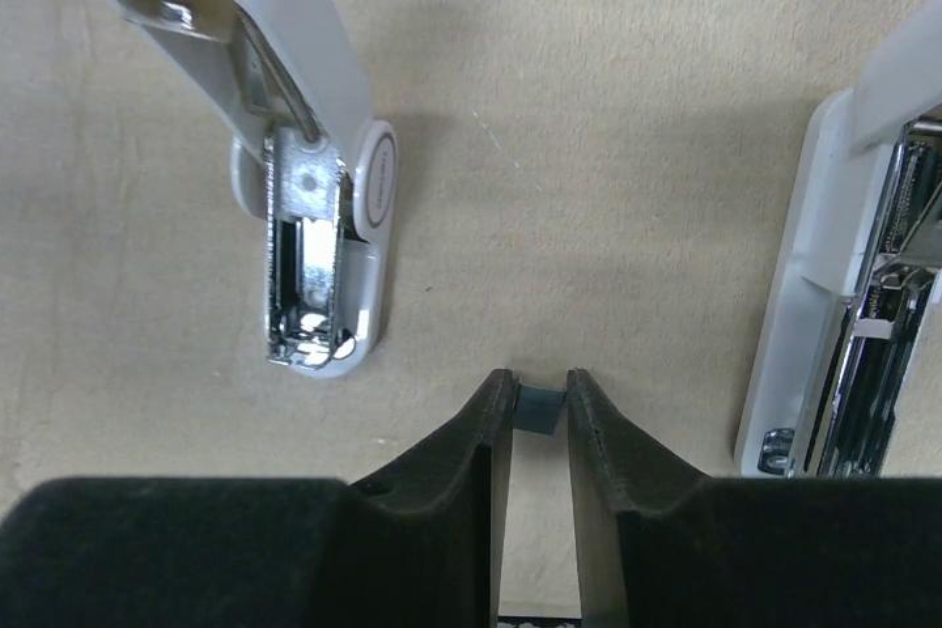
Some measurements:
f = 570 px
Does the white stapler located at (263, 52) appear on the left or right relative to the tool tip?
Going by the photo, left.
